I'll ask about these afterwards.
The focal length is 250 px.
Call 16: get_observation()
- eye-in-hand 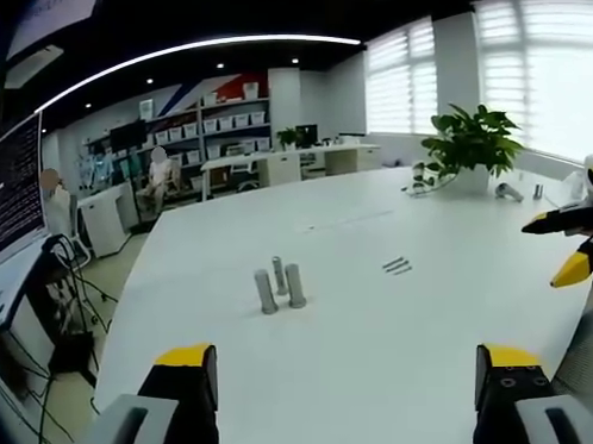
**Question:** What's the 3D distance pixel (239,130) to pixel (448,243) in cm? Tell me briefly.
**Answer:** Around 513.9 centimeters, point to point.

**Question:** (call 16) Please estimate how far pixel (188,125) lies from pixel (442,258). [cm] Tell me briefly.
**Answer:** 535.4 centimeters or so.

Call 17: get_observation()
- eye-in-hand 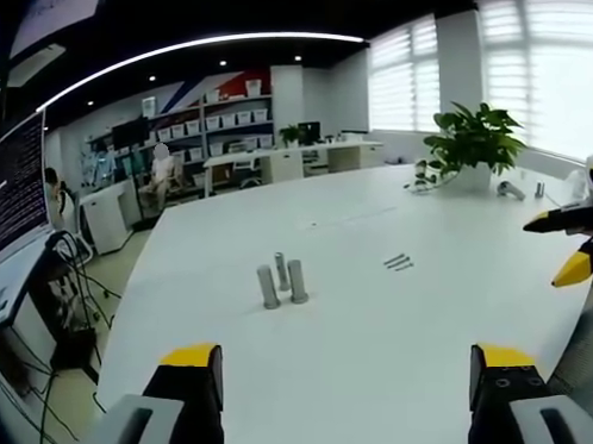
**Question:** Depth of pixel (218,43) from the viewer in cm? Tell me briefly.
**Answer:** The camera is 389.9 centimeters from pixel (218,43).

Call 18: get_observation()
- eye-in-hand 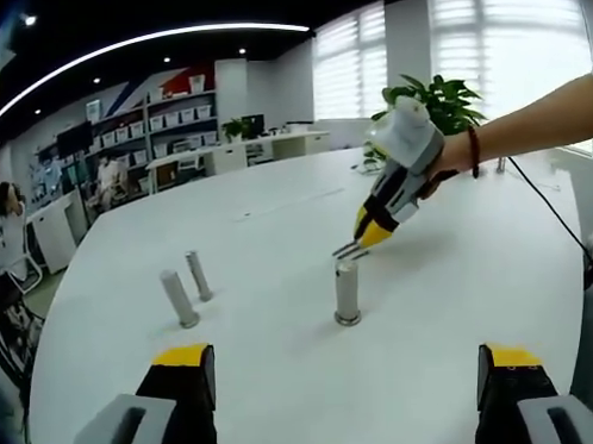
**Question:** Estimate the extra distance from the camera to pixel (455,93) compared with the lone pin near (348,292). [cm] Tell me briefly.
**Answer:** Approximately 43.9 centimeters.

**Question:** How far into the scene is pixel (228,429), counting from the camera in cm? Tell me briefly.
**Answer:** Roughly 13.4 centimeters.

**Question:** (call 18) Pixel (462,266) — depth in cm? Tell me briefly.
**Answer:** Depth: 27.6 centimeters.

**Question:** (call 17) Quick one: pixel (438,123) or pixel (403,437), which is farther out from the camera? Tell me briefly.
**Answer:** I'd go with pixel (438,123).

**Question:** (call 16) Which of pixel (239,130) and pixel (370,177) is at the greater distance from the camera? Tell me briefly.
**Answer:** That's pixel (239,130).

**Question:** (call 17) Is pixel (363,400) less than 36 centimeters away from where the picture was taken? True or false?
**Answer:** True

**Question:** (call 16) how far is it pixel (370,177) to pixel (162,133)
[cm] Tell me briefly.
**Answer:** Roughly 491.8 centimeters.

